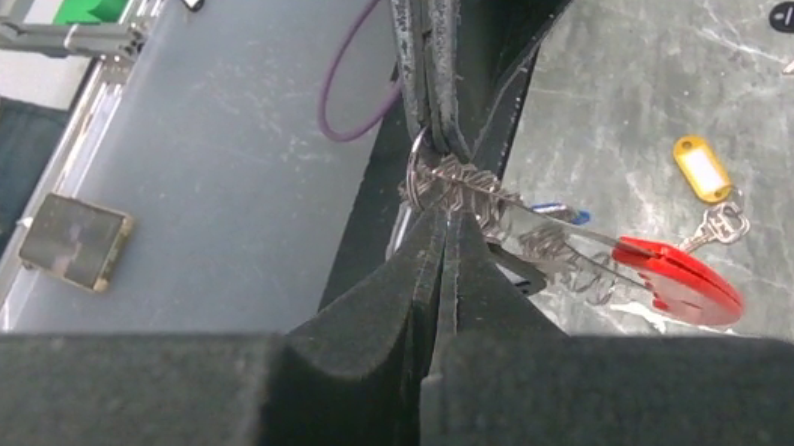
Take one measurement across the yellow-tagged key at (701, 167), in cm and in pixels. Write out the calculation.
Physical size ≈ 5.0 cm
Endpoints: (681, 137), (723, 201)
Apparent size = √((723 − 681)² + (201 − 137)²) = 77 px
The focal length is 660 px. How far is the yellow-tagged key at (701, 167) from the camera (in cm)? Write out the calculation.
Distance from the camera = focal length × physical size ÷ apparent size = 660 × 5.0 ÷ 77 = 42.9 cm
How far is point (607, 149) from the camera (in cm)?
45.1
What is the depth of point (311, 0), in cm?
65.1
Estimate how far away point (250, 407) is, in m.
0.031
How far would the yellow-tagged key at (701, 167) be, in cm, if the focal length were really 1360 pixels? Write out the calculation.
Distance from the camera = focal length × physical size ÷ apparent size = 1360 × 5.0 ÷ 77 = 88.3 cm
